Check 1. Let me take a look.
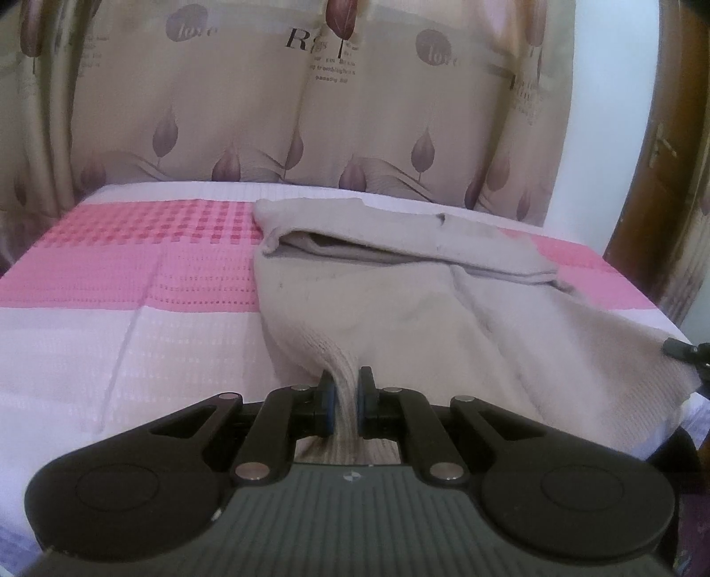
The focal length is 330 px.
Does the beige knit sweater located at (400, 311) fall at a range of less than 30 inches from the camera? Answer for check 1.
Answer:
Yep.
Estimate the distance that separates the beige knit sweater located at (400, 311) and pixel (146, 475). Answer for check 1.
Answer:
About 10.8 inches.
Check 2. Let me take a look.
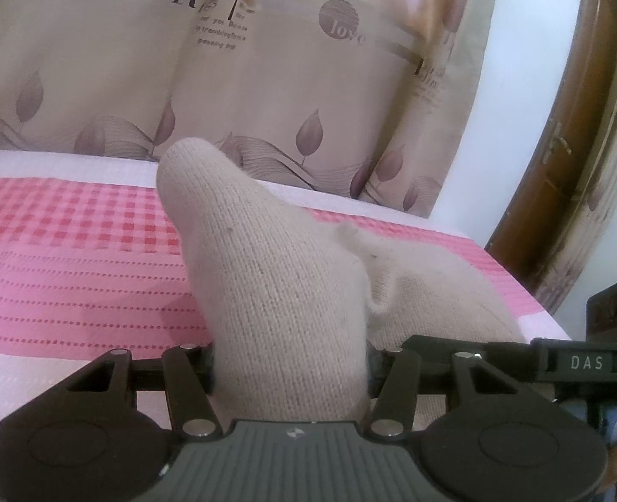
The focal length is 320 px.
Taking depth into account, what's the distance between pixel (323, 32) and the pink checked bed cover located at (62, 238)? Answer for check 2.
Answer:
About 19.8 inches.
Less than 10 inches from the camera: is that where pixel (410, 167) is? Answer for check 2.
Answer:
Nope.
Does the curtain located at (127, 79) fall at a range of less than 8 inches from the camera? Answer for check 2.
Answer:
Nope.
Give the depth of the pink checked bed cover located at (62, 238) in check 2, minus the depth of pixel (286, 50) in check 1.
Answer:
-8.1 inches.
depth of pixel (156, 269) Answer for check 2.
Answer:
About 10.9 inches.
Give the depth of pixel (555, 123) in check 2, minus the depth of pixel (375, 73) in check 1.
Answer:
11.4 inches.
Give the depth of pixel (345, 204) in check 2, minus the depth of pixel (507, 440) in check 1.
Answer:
21.3 inches.
